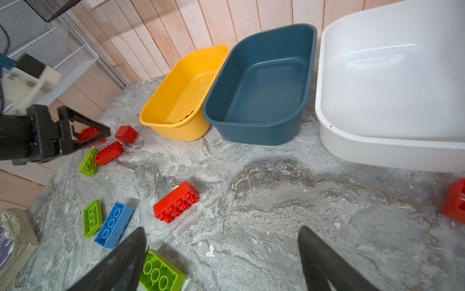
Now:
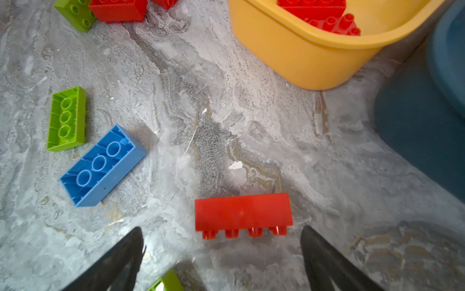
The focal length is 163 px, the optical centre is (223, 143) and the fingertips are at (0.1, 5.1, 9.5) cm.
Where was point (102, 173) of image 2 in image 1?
[113, 226]
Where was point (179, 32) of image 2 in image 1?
[139, 149]
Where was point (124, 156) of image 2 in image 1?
[122, 212]
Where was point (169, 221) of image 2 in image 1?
[151, 232]
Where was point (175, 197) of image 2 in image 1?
[152, 220]
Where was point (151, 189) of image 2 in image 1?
[140, 224]
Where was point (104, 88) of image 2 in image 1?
[108, 194]
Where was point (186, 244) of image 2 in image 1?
[161, 237]
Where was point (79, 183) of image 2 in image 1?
[103, 237]
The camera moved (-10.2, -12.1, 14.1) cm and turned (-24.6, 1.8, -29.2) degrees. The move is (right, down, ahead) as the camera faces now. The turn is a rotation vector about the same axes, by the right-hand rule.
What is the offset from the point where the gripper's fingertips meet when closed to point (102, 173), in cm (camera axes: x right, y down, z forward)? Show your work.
Match in image 1: (113, 226)
Lens distortion: small, but non-square pixels can throw off triangulation
Depth ≈ 15.2 cm
Right of the camera = (x - centre x) × depth / focal length = (102 - 223) × 15.2 / 163 = -11.3 cm
Down from the camera = (y - centre y) × depth / focal length = (173 - 143) × 15.2 / 163 = 2.8 cm
From the fingertips = (right, down, depth) - fingertips = (-11.3, 2.8, 15.2) - (0.1, 5.1, 9.5) = (-11.4, -2.3, 5.7) cm
If I closed now, would that point be between the fingertips? no
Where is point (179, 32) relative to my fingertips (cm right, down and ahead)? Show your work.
Match in image 1: (139, 149)
Lens distortion: small, but non-square pixels can throw off triangulation
Depth ≈ 21.4 cm
Right of the camera ≈ -5.8 cm
Down from the camera ≈ -13.6 cm
From the fingertips = (right, down, depth) - fingertips = (-5.8, -13.6, 21.4) - (0.1, 5.1, 9.5) = (-5.9, -18.7, 11.9) cm
If I closed now, would that point be between the fingertips? no
